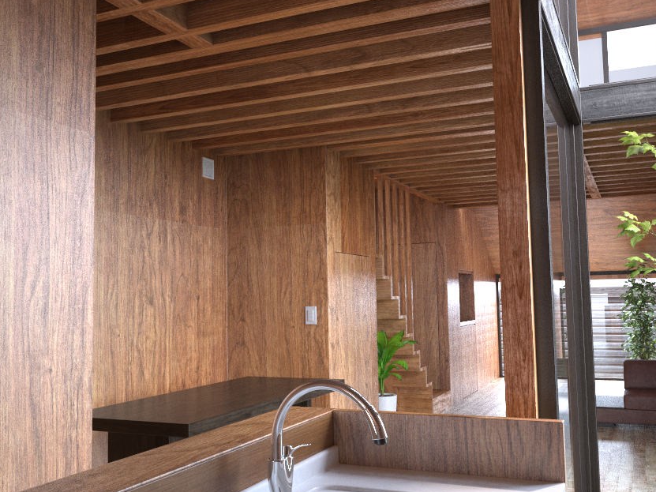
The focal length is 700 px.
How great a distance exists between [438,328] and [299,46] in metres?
6.02

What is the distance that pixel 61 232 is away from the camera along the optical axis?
82.0 inches

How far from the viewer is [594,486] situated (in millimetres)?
4153

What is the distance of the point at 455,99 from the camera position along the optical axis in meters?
3.89

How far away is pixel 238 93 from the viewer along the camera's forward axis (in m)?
3.81

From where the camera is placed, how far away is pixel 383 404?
6006mm

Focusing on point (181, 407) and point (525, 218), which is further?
point (181, 407)

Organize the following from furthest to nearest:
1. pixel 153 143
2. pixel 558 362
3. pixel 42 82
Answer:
pixel 153 143 > pixel 558 362 > pixel 42 82

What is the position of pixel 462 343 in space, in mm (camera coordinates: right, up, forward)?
(1627, -1187, 8499)

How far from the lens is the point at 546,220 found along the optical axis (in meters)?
2.40

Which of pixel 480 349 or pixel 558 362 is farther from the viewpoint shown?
pixel 480 349

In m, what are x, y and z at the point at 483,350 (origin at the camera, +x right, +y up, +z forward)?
(2.13, -1.43, 9.62)

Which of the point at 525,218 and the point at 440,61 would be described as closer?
the point at 525,218

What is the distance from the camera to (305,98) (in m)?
3.95

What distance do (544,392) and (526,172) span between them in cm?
75

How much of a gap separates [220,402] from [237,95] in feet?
5.36

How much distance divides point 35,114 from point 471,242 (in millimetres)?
7764

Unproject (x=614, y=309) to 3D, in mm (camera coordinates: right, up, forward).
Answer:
(4106, -905, 10047)

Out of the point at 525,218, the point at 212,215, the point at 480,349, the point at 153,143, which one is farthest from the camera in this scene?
the point at 480,349

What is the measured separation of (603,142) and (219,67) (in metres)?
3.10

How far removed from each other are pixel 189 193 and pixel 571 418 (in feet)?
9.33

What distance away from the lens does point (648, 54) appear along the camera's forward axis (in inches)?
166

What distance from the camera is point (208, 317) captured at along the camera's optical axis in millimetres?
5003
